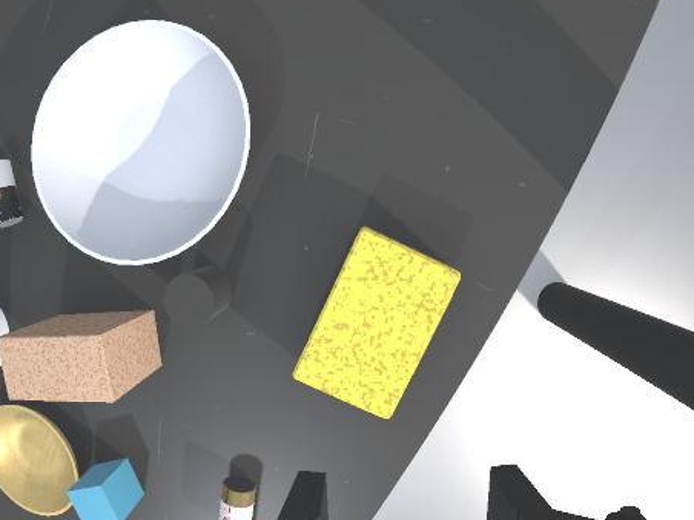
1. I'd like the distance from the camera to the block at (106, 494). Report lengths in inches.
Close to 13.6 inches.
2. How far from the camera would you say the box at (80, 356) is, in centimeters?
Around 29.7 centimeters.
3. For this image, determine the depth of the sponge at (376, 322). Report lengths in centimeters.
Estimated at 33.4 centimeters.
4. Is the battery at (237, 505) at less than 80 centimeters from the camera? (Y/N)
Y
